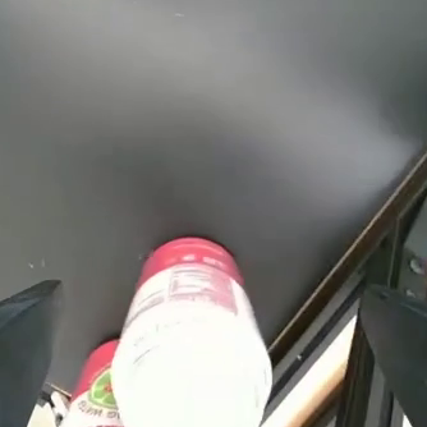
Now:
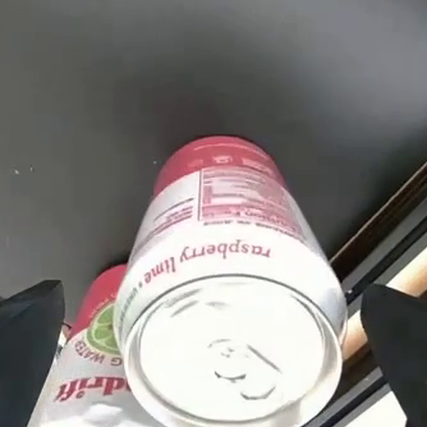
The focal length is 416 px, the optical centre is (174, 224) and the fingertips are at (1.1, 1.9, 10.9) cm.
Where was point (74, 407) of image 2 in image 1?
out of view
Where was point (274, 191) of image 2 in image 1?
[223, 282]
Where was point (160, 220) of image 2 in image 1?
[142, 305]
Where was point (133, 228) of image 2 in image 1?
[123, 310]
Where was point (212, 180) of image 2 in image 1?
[179, 275]
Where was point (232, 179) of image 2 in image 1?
[193, 274]
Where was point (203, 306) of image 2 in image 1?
[173, 365]
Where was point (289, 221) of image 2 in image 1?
[231, 305]
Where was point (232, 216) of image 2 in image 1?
[193, 298]
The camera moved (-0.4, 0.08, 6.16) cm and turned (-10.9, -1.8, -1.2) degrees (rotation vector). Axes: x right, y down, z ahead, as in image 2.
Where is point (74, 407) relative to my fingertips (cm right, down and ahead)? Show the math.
Match in image 1: out of view, so can't triangulate
Depth ≈ 13.6 cm
Right of the camera = (x − centre x) × depth / focal length = (74 − 174) × 13.6 / 416 = -3.3 cm
Down from the camera = (y − centre y) × depth / focal length = (407 − 224) × 13.6 / 416 = 6.0 cm
From the fingertips = (right, down, depth) − fingertips = (-3.3, 6.0, 13.6) − (1.1, 1.9, 10.9) = (-4.4, 4.1, 2.7) cm
Would closing now pinch that exact spot? no
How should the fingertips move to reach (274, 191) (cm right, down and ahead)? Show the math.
Match in image 1: (223, 282)
Lens distortion: small
With the camera's turn undone = (223, 282) rotated by (10.9, 1.8, 1.2) degrees = (235, 204)
Parallax in x = 235 − 274 = -39 px
Pixels from centre = 235 − 174 = 61 px
Depth = (focal length × move right − pixels from centre × move ahead) / parallax = (416 × (-0.4) − 61 × 6.16) / (-39) = (-166.4 − 375.76) / (-39) = -542.16 / (-39) = 13.9 cm
Right of the camera = (x − centre x) × depth / focal length = (274 − 174) × 13.9 / 416 = 3.3 cm
Down from the camera = (y − centre y) × depth / focal length = (191 − 224) × 13.9 / 416 = -1.1 cm
From the fingertips = (right, down, depth) − fingertips = (3.3, -1.1, 13.9) − (1.1, 1.9, 10.9) = (2.2, -3.0, 3.0) cm
Would closing now pinch that exact spot? no
